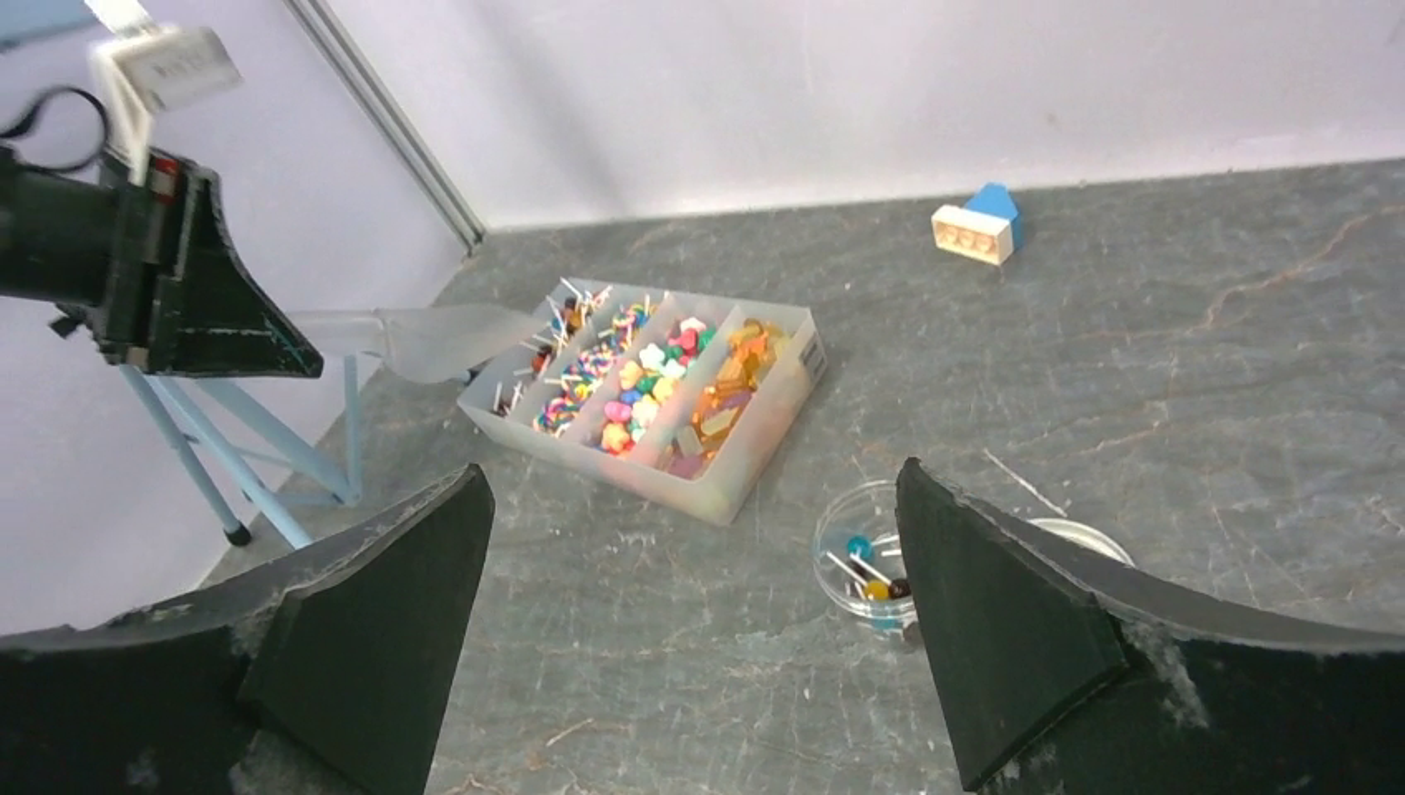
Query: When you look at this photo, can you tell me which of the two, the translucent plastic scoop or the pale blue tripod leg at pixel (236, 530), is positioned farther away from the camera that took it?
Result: the pale blue tripod leg
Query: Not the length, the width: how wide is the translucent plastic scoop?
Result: 4.6 centimetres
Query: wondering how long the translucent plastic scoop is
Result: 12.7 centimetres
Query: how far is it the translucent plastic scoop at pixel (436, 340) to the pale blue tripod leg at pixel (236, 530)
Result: 43.1 centimetres
